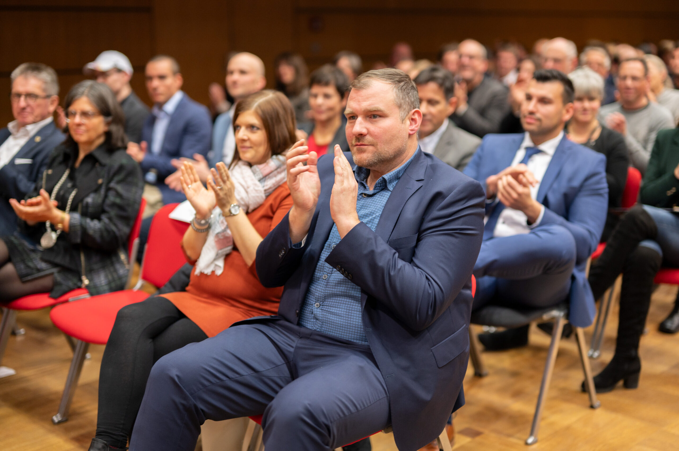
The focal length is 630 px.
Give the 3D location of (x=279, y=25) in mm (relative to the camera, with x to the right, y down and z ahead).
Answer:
(-746, -2486, 7855)

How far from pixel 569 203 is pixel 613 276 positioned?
51cm

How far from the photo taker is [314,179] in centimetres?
182

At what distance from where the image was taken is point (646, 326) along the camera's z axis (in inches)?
138

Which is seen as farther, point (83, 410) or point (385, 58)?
point (385, 58)

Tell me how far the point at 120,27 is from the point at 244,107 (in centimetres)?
493

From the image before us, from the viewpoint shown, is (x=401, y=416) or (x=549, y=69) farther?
(x=549, y=69)

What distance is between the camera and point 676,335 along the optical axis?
339cm

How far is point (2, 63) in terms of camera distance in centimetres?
580

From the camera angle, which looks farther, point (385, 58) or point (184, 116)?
point (385, 58)

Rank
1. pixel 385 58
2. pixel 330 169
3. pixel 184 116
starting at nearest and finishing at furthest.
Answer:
pixel 330 169 → pixel 184 116 → pixel 385 58

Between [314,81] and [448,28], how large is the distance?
658 cm

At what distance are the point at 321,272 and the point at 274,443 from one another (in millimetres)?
521

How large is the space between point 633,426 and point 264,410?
157 centimetres

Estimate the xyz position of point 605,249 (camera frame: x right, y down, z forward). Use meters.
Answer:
(1.22, 0.11, 2.89)

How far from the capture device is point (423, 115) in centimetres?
328

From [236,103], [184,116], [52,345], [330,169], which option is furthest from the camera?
[184,116]

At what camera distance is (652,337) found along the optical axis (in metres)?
3.36

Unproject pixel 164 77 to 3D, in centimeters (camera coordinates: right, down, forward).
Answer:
(-122, -104, 443)

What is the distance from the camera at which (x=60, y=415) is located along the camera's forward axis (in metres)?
2.50

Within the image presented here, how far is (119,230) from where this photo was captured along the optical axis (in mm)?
2701

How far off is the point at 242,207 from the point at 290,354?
0.65 meters

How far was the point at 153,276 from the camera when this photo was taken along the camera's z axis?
2.64m
